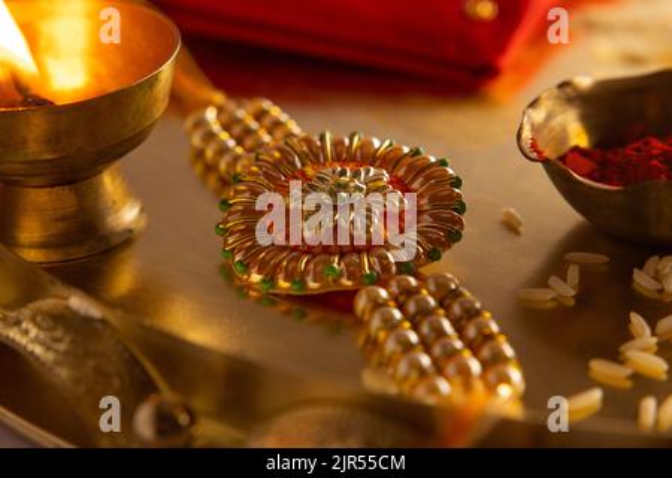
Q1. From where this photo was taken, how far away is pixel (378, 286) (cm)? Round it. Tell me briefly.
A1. Around 26 centimeters.

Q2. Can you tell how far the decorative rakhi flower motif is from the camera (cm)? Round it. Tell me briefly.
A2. 27 centimeters from the camera.

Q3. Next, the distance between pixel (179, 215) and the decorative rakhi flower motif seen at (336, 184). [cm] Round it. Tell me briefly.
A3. Around 3 centimeters, point to point.

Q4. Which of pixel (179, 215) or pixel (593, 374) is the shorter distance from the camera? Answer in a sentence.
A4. It's pixel (593, 374).

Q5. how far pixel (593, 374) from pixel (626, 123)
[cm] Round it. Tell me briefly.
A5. roughly 6 centimeters

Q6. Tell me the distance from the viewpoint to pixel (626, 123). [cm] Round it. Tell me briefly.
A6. Close to 29 centimeters.

